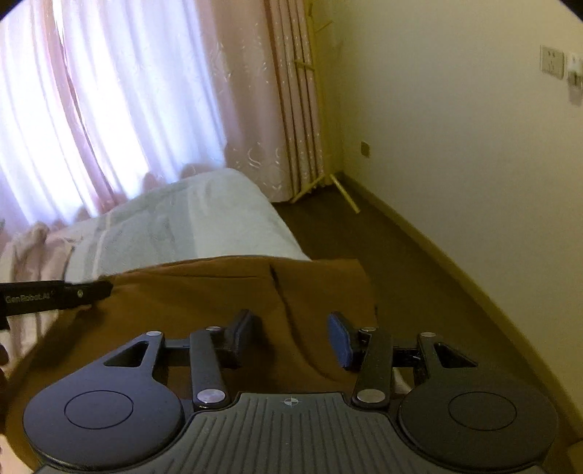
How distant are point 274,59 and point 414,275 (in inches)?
48.79

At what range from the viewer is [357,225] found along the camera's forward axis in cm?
145.0

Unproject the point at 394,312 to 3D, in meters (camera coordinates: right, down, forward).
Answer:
(0.440, 0.263, 1.096)

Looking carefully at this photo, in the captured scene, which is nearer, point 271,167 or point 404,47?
point 404,47

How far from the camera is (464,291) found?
1.11m

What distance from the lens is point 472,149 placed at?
76.0cm

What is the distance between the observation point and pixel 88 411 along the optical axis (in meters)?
0.04

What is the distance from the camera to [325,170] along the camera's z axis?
1.48 m

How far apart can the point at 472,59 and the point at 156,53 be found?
1.27 m

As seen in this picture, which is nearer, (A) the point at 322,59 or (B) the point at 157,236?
(B) the point at 157,236

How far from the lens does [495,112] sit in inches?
23.33

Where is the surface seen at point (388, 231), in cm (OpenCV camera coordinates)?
(51.9, -11.0, 141.6)

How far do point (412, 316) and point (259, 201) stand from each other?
0.81 m

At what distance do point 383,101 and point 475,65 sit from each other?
0.54 m

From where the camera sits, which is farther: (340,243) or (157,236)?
(340,243)

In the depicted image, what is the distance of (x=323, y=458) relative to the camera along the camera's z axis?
0.126 feet

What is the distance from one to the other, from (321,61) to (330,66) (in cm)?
6.2

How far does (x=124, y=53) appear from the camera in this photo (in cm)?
79.5

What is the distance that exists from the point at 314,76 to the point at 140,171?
995 mm

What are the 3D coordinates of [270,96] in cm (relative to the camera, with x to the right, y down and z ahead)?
(-10.7, -73.5, 112.1)

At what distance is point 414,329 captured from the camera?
1028 millimetres
